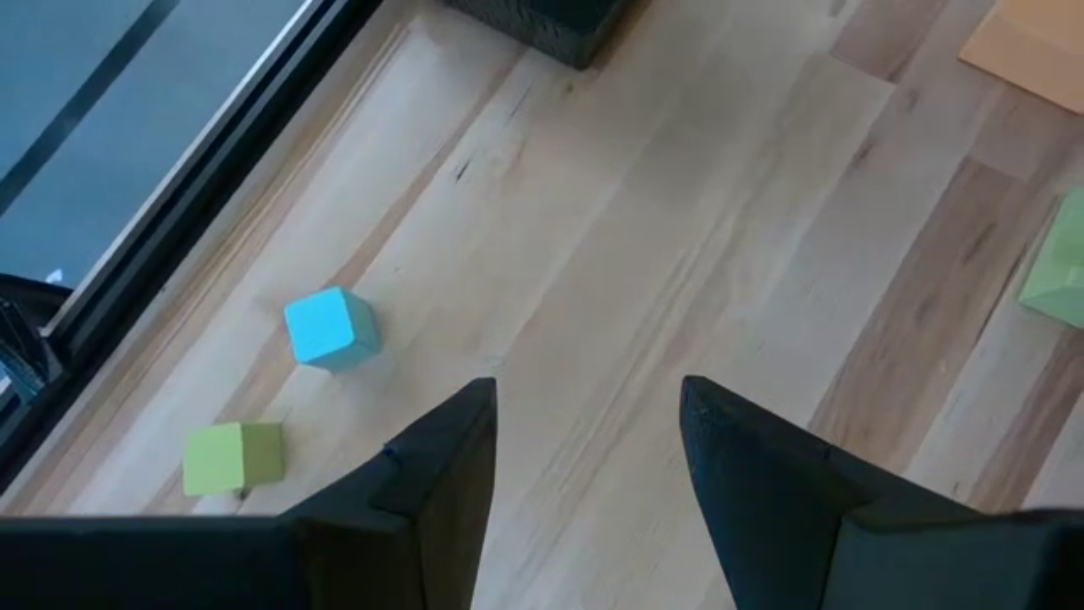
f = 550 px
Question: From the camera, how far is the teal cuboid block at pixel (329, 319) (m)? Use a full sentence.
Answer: From the viewpoint of this photo, the teal cuboid block at pixel (329, 319) is 0.254 metres away.

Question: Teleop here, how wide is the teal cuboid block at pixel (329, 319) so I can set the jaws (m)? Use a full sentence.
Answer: To grasp the teal cuboid block at pixel (329, 319), the gripper must open about 0.039 metres.

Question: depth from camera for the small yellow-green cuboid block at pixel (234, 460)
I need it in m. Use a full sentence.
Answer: The depth of the small yellow-green cuboid block at pixel (234, 460) is 0.246 metres.

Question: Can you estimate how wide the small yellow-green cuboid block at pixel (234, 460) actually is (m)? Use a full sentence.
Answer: The small yellow-green cuboid block at pixel (234, 460) is approximately 0.029 metres in width.

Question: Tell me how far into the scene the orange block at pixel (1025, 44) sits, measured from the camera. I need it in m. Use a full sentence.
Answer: The depth at the orange block at pixel (1025, 44) is 0.252 metres.

